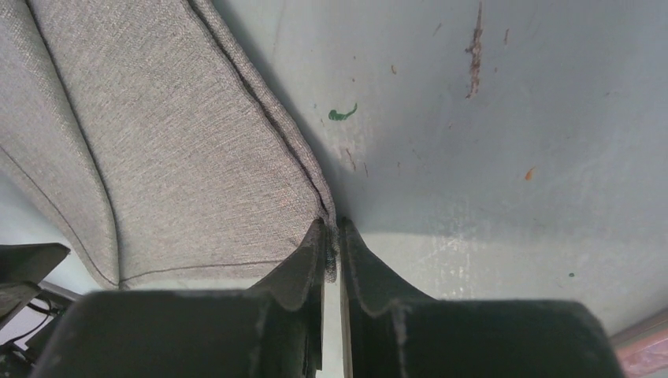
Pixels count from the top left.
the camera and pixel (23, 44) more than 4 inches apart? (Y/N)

Y.

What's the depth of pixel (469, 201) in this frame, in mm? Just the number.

119

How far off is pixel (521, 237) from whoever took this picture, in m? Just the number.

0.119

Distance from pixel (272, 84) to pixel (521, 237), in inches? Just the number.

4.1

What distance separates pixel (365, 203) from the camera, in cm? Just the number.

14.0

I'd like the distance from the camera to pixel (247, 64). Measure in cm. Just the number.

12.2

